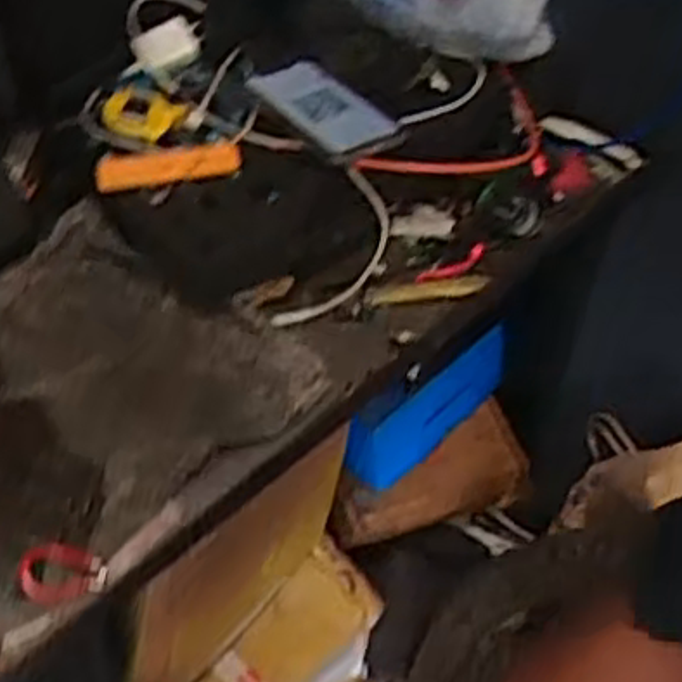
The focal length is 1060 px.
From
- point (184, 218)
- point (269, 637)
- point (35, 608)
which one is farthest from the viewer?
point (269, 637)

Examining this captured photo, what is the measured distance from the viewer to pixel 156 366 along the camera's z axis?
768 mm

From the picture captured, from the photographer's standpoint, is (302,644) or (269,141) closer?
(269,141)

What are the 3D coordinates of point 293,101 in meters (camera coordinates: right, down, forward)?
(-0.039, -0.198, 0.873)

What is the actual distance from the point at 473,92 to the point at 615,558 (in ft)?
1.533

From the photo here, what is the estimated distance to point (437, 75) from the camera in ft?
2.953

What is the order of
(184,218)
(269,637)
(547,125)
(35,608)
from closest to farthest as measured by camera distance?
(35,608)
(184,218)
(547,125)
(269,637)

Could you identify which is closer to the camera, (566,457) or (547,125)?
(547,125)

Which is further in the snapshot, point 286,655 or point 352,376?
point 286,655

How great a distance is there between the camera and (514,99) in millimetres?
926

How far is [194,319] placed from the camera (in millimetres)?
804

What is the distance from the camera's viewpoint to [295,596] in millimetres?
1087

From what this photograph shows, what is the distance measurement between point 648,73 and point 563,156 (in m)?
0.104

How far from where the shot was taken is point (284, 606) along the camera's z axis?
42.77 inches

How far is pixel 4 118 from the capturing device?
85.6 centimetres

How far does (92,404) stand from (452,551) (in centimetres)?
59.2

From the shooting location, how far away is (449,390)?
1.146 meters

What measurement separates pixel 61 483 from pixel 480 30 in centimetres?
51.9

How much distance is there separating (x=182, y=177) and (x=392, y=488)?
47.5 cm

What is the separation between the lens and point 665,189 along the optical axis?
91.7 cm

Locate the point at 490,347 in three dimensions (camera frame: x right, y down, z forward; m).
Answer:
(0.160, 0.006, 1.149)

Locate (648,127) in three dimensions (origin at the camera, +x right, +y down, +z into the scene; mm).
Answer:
(261, -182, 918)

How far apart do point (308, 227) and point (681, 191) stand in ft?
1.101
